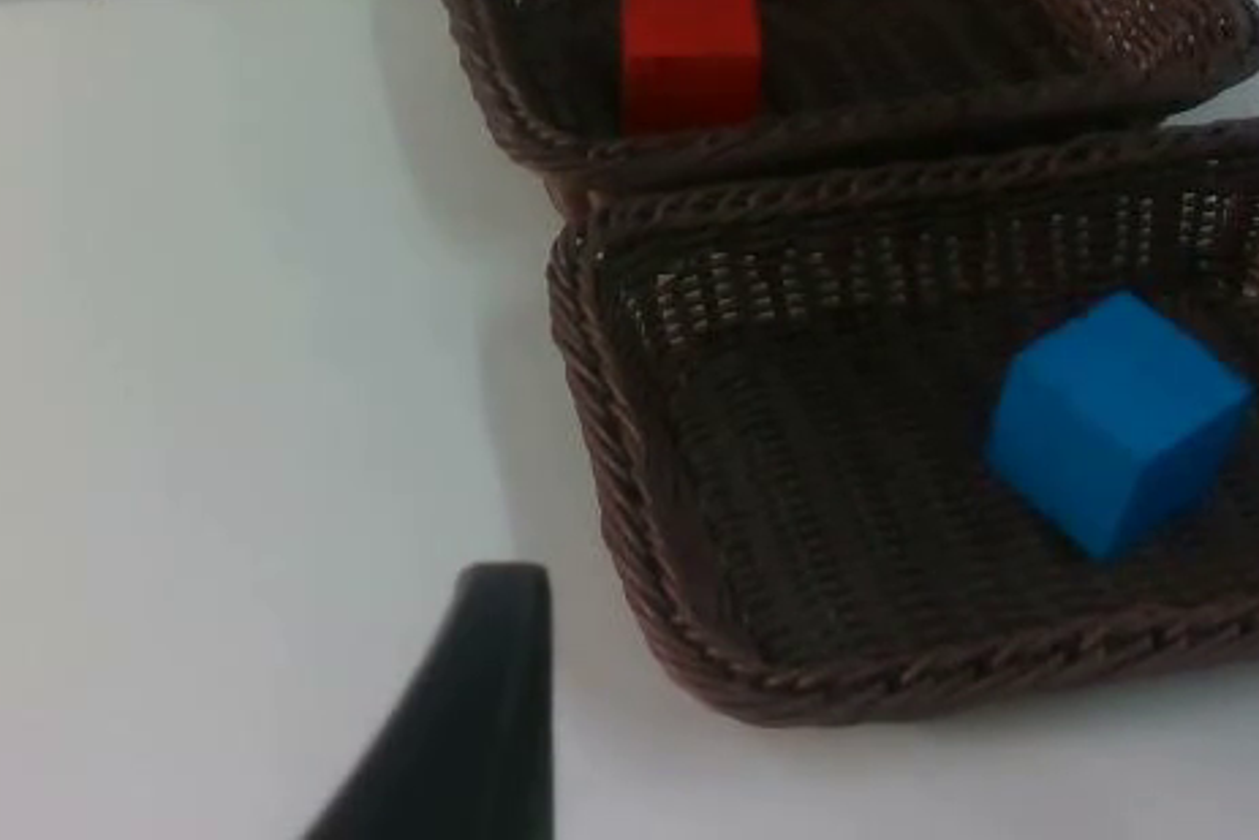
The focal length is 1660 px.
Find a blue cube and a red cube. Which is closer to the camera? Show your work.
Blue cube: pixel (1116, 420), depth ≈ 48.2 cm
Red cube: pixel (689, 25), depth ≈ 61.5 cm
Compare the depths: 48.2 < 61.5
Answer: blue cube
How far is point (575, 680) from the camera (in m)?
0.491
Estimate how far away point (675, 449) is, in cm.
53.5
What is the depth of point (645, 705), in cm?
48.6
